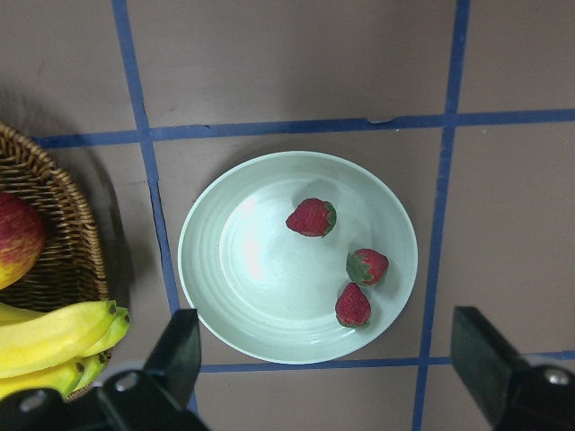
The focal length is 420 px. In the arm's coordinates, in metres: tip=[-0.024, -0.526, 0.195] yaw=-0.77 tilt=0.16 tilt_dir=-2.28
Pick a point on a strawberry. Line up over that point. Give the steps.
Strawberry: at (312, 219)
Where the gripper would land: (311, 179)
Offset right in the image ~ -0.001 m
Offset up in the image ~ -0.023 m
Image right, in the arm's axes = (cos(yaw), sin(yaw)) = (cos(-0.77), sin(-0.77)) = (0.718, -0.696)
Image up, in the arm's axes = (-sin(yaw), cos(yaw)) = (0.696, 0.718)
Move = offset right * image right + offset up * image up = -0.001 * (0.718, -0.696) + (-0.023) * (0.696, 0.718) = (-0.017, -0.016) m
New position = tip + move = (-0.024, -0.526) + (-0.017, -0.016) = (-0.041, -0.542) m
Length of the move = sqrt((-0.017)**2 + (-0.016)**2) = 0.023 m
Lined up already (within 0.02 m)? 0.023 >= 0.02, so no
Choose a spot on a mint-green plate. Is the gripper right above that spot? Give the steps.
Mint-green plate: at (262, 283)
Where the gripper would land: (311, 179)
Offset right in the image ~ -0.044 m
Offset up in the image ~ -0.097 m
Image right, in the arm's axes = (cos(yaw), sin(yaw)) = (cos(-0.77), sin(-0.77)) = (0.718, -0.696)
Image up, in the arm's axes = (-sin(yaw), cos(yaw)) = (0.696, 0.718)
Move = offset right * image right + offset up * image up = -0.044 * (0.718, -0.696) + (-0.097) * (0.696, 0.718) = (-0.099, -0.039) m
New position = tip + move = (-0.024, -0.526) + (-0.099, -0.039) = (-0.123, -0.565) m
Length of the move = sqrt((-0.099)**2 + (-0.039)**2) = 0.106 m
Lined up (within 0.02 m)? 0.106 >= 0.02, so no
